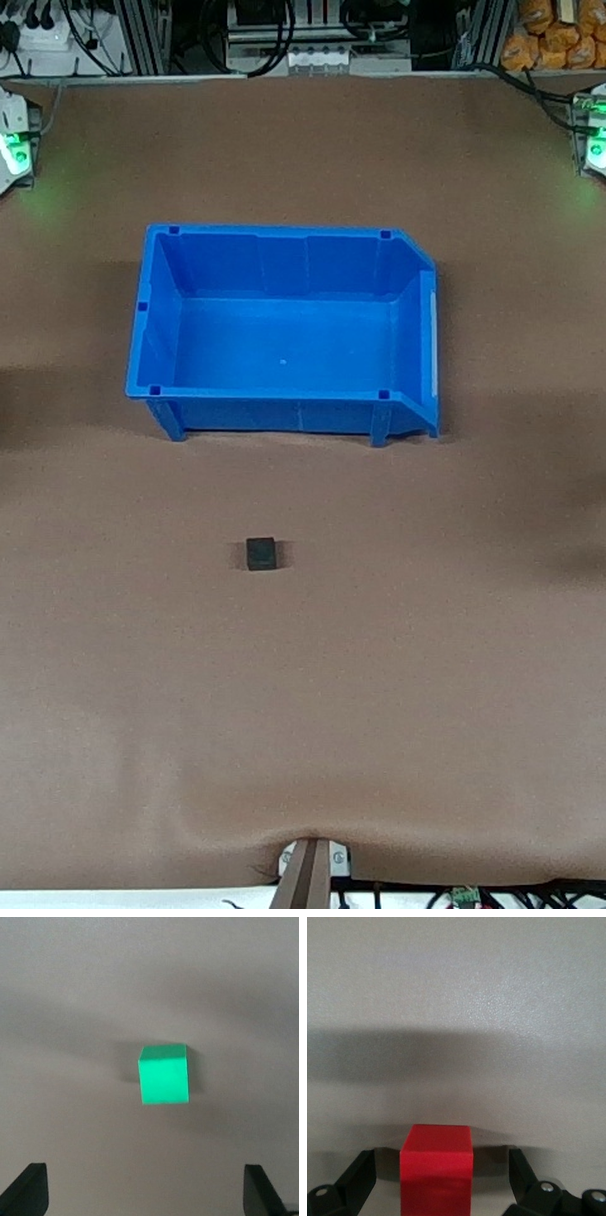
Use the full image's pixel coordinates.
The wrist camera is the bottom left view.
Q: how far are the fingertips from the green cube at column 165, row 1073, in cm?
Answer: 8.2 centimeters
